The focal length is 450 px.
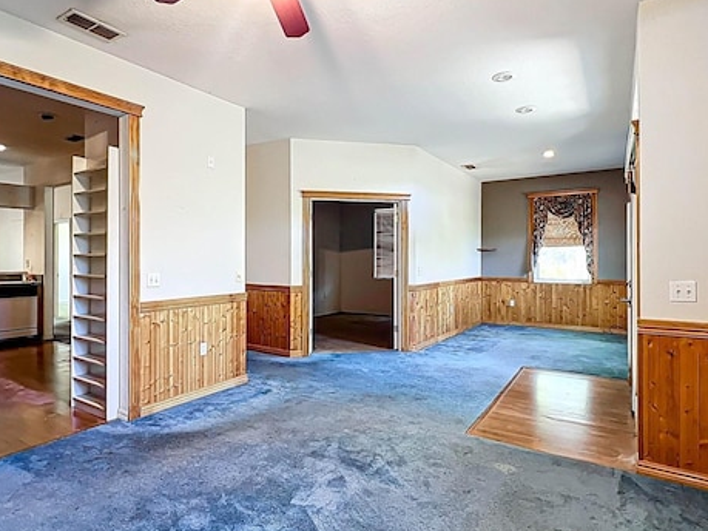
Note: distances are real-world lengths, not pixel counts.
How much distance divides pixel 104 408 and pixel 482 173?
6739mm

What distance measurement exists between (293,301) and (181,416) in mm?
2205

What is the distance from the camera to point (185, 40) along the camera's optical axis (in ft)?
9.67

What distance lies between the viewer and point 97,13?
8.52 ft

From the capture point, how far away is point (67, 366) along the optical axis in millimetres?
5043

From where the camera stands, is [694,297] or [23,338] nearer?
[694,297]

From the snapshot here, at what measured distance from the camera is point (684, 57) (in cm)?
247

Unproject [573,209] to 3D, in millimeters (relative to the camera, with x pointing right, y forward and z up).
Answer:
(3797, 7936, 986)

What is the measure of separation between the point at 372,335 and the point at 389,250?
1423 mm

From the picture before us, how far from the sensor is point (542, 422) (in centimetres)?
346

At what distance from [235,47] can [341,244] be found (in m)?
7.34

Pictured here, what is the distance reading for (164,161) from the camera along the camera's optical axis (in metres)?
3.58

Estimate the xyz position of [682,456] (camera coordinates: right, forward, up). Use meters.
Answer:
(1.79, 2.54, -1.04)

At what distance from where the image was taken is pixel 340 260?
33.7ft

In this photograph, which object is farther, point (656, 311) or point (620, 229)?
point (620, 229)

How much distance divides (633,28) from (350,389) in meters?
3.48

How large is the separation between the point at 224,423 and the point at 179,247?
1.47m

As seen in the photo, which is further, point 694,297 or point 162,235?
point 162,235

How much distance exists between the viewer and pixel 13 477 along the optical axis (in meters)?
2.48

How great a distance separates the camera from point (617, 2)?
8.45 ft

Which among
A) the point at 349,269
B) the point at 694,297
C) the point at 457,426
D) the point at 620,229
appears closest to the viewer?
the point at 694,297

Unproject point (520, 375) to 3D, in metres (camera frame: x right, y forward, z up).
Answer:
(1.73, 4.78, -1.14)

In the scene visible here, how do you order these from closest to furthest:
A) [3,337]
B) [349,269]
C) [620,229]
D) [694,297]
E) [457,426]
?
[694,297]
[457,426]
[3,337]
[620,229]
[349,269]
